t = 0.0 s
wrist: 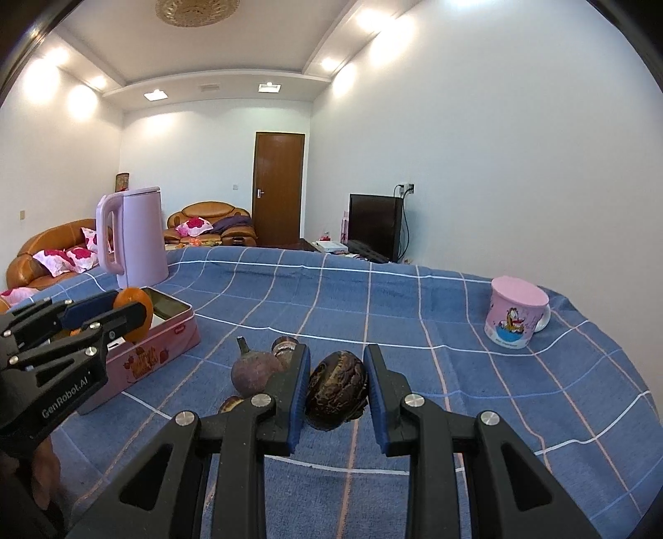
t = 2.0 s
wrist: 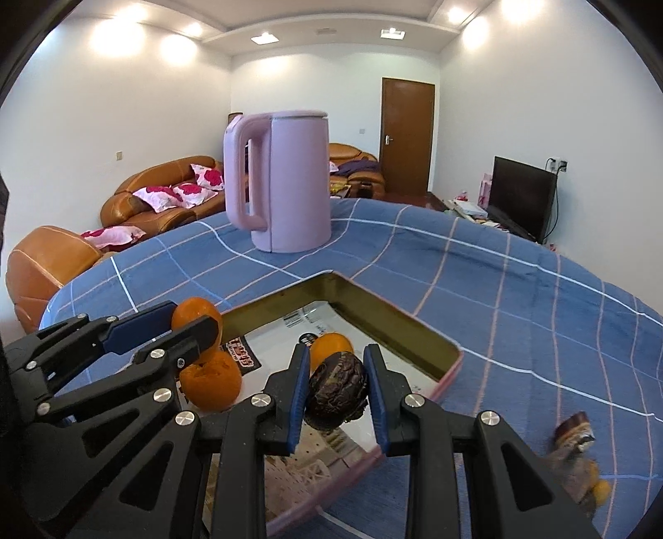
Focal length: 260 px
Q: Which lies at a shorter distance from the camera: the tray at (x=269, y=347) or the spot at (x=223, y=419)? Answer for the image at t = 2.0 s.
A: The spot at (x=223, y=419) is nearer.
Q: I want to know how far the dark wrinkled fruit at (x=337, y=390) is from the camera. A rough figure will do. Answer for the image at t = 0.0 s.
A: 0.09 m or so.
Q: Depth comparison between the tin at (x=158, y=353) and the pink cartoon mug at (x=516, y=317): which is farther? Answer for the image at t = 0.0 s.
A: I think the pink cartoon mug.
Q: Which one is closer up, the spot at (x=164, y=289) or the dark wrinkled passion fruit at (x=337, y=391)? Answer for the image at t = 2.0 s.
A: The dark wrinkled passion fruit at (x=337, y=391) sits closer.
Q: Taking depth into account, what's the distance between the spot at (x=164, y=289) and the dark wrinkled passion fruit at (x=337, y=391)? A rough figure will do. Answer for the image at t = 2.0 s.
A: Roughly 0.30 m.
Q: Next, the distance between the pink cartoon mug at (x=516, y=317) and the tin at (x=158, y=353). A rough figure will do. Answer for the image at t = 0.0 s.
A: Approximately 0.46 m.
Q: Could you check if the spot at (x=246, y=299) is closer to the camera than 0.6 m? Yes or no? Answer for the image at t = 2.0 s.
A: Yes
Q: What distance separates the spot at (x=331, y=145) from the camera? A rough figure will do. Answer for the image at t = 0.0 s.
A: Its depth is about 2.99 m.
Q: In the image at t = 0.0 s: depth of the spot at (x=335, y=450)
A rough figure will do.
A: That's 0.17 m.
